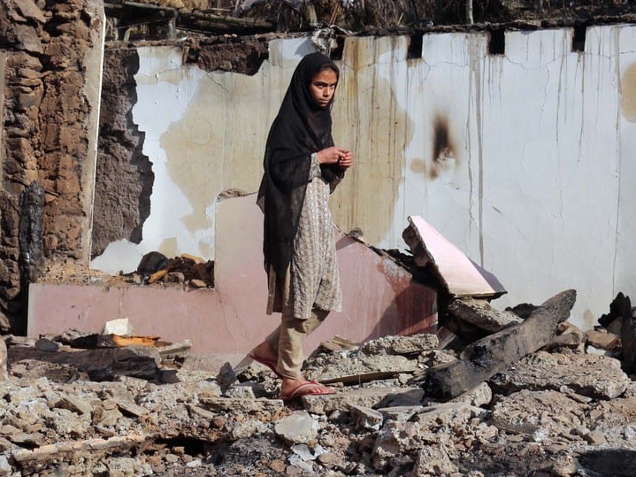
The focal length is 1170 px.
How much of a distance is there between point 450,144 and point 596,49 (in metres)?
1.63

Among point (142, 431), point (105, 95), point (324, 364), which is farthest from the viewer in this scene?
point (105, 95)

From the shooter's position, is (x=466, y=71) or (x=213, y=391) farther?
(x=466, y=71)

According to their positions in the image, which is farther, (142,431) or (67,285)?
(67,285)

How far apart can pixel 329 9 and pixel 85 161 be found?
26.1ft

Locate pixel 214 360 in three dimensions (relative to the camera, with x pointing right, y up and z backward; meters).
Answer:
(-0.70, -0.82, -7.96)

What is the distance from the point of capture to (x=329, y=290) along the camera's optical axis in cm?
514

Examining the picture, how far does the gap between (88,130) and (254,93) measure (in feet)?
11.1

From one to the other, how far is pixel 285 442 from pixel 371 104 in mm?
7217

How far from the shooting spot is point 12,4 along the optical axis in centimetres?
840

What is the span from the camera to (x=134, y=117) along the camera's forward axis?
12.4 m

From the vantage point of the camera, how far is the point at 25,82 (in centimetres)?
842

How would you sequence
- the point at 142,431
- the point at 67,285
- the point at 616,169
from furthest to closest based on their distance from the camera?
the point at 616,169
the point at 67,285
the point at 142,431

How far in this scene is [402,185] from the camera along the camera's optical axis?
11333mm

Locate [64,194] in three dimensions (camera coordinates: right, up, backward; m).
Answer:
(-1.84, 0.32, -8.62)

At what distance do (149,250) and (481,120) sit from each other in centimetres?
365

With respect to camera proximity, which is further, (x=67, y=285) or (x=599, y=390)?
(x=67, y=285)

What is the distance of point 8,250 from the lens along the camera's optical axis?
8.41 meters

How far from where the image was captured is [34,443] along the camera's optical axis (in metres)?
4.55

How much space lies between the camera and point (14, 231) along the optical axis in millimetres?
8401

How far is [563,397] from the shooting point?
16.6ft

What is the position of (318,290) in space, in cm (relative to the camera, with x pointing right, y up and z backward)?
(0, -23, -514)

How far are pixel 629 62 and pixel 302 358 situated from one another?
6.42 metres
